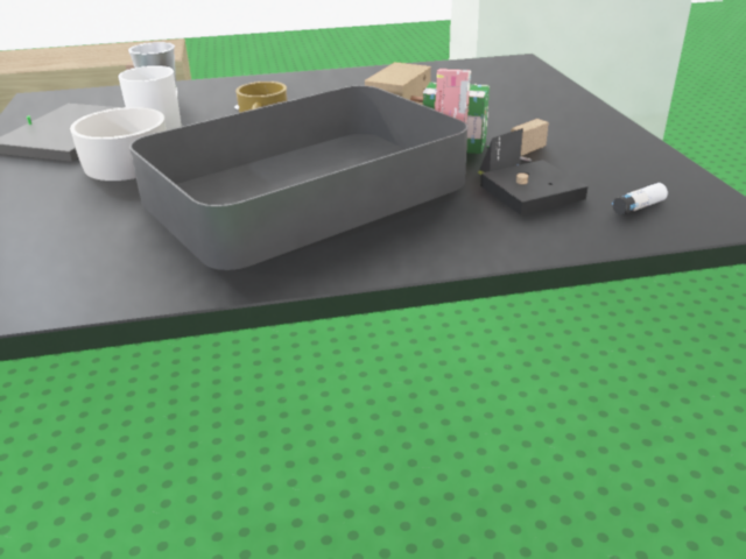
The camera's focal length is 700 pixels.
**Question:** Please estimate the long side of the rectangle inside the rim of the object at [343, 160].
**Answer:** About 36 centimeters.

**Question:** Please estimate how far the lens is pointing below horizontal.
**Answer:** About 33°.

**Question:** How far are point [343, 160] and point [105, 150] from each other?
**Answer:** About 31 centimeters.

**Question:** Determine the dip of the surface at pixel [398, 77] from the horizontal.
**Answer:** About 0°.

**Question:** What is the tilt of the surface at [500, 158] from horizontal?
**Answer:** About 90°.

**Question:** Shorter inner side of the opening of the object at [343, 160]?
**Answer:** About 24 centimeters.

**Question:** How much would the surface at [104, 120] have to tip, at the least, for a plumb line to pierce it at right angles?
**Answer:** About 89°.

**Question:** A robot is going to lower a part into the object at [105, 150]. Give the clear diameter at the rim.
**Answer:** About 11 centimeters.

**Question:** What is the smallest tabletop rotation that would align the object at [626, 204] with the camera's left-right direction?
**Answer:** About 31°.

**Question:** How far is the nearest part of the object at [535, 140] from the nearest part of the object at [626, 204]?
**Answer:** About 19 centimeters.

